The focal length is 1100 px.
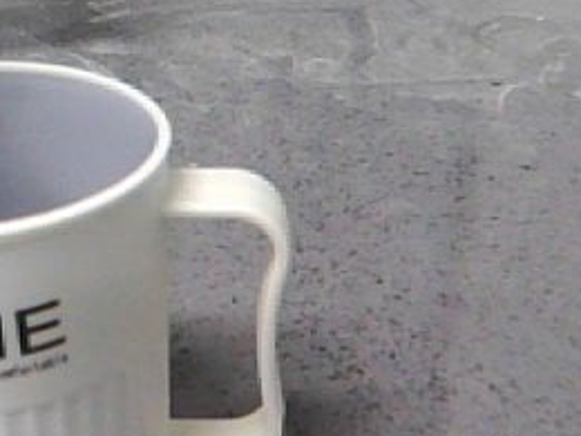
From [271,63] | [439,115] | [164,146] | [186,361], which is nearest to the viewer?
[164,146]

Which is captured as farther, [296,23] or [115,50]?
[296,23]

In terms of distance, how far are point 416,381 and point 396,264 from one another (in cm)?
6.4

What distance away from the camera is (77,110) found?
0.840 ft

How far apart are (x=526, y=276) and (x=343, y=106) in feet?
0.473

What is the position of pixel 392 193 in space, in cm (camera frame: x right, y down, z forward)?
(3.8, -0.9, 41.7)

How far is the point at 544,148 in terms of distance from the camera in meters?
0.454

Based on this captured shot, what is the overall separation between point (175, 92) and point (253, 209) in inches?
10.68

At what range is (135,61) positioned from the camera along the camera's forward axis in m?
0.521

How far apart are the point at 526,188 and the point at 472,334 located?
0.330 ft

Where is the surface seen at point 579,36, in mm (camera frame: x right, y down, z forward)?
(139, -86, 562)

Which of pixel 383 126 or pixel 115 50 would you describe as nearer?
pixel 383 126

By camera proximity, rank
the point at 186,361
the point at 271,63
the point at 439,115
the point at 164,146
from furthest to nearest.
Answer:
the point at 271,63, the point at 439,115, the point at 186,361, the point at 164,146

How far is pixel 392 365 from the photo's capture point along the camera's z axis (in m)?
0.323

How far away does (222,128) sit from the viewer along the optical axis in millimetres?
461

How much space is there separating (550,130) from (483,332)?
15.3 centimetres

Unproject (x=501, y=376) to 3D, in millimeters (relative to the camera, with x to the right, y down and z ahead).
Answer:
(61, 46, 321)

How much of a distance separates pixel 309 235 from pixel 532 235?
77mm

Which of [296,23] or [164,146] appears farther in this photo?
[296,23]

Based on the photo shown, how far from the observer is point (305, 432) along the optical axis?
0.295m

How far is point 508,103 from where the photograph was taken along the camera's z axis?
49.0cm

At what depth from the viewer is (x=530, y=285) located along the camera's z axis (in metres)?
0.365

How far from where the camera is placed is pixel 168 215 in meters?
0.227
